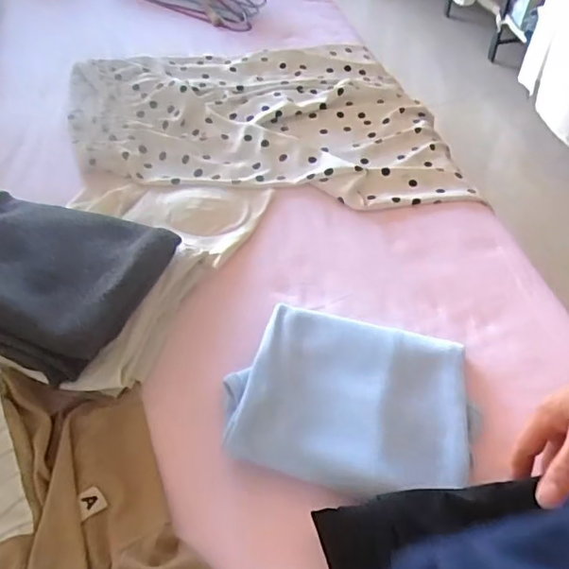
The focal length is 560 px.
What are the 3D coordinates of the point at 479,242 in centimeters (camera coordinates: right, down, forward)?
(22.5, -4.8, 64.6)

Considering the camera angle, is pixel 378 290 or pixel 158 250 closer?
pixel 158 250

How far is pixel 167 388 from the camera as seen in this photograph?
1.711ft

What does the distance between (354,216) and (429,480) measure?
0.32m

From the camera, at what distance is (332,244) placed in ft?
2.08

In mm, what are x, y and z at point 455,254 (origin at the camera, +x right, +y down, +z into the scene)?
(192, -34, 631)

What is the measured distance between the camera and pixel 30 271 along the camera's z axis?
52.0cm

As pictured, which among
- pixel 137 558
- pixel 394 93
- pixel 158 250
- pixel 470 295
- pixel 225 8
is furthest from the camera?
pixel 225 8

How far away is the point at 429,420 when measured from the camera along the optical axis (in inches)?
18.63

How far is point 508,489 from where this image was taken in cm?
41.9

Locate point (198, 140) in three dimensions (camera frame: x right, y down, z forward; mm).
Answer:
(-118, -196, 764)

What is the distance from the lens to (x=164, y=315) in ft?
1.84

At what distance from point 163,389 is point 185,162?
1.111 feet

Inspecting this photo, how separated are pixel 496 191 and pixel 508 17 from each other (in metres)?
0.65

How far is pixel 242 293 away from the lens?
0.59 meters

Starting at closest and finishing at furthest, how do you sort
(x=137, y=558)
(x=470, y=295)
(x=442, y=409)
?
1. (x=137, y=558)
2. (x=442, y=409)
3. (x=470, y=295)

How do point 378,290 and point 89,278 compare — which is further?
point 378,290

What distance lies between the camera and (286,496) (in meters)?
0.46

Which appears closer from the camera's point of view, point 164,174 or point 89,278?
point 89,278

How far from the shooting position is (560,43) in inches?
54.45

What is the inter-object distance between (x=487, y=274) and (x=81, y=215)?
1.426ft

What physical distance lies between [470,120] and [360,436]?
1.50 m

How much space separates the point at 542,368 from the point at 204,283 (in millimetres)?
343
